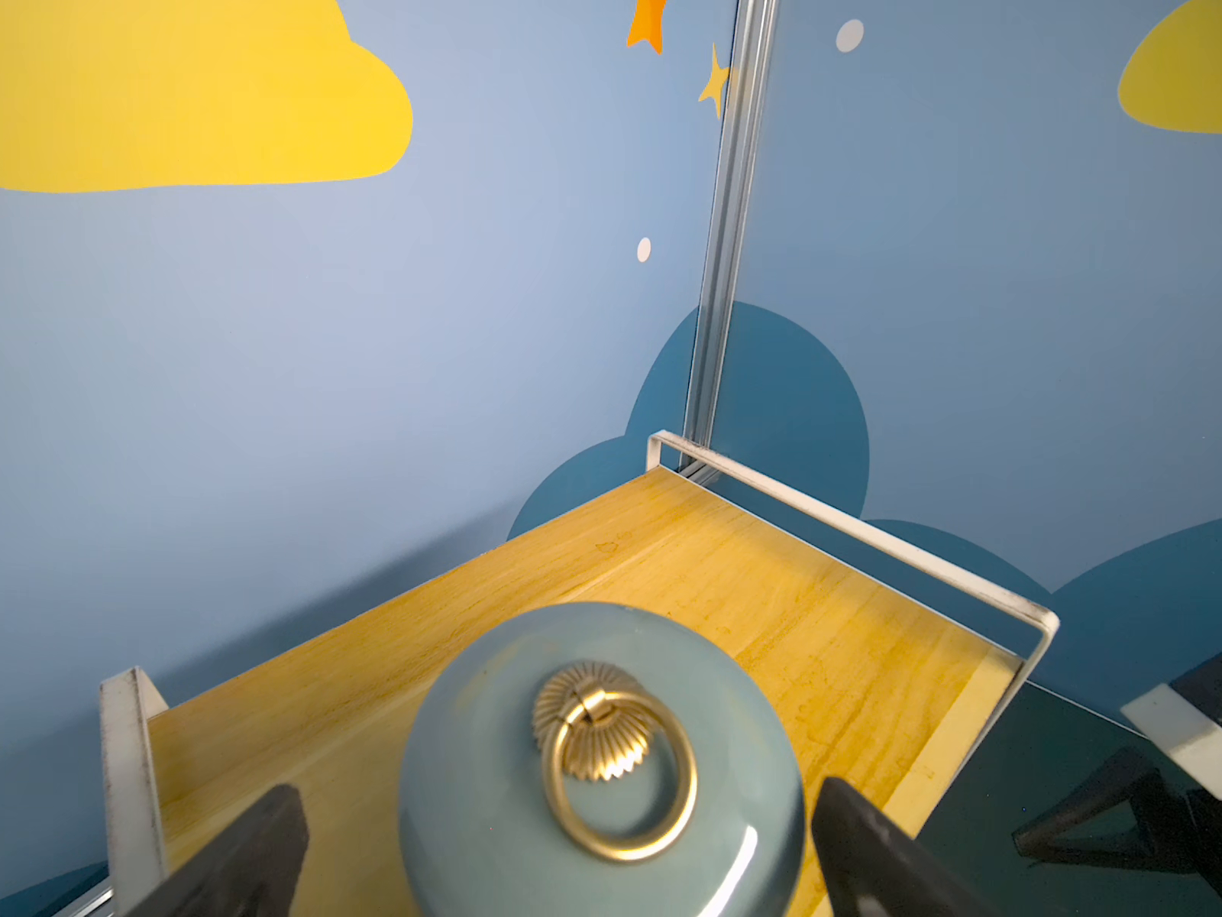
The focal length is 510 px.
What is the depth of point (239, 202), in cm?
30.6
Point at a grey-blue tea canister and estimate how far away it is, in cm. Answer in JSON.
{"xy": [599, 785], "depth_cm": 8.8}
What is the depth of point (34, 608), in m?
0.295
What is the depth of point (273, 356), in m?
0.345
